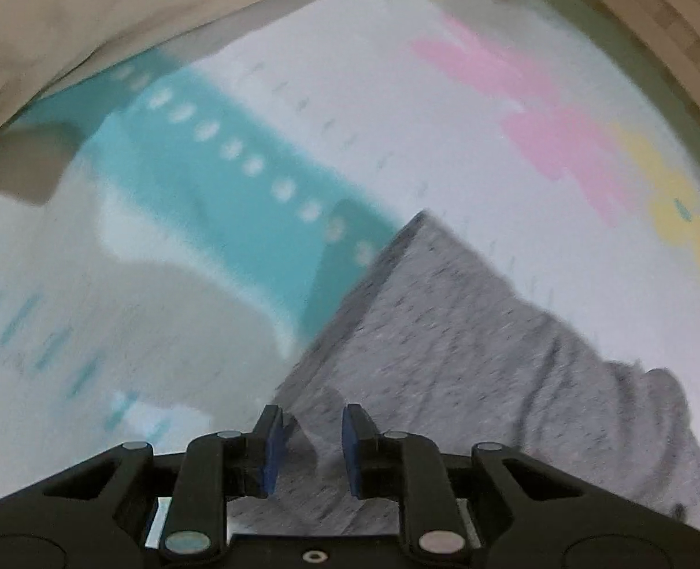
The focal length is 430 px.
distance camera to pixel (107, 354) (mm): 159
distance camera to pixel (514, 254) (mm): 279
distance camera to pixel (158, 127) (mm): 207
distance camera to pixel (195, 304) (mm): 183
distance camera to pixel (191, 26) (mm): 240
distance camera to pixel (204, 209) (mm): 202
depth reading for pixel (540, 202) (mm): 320
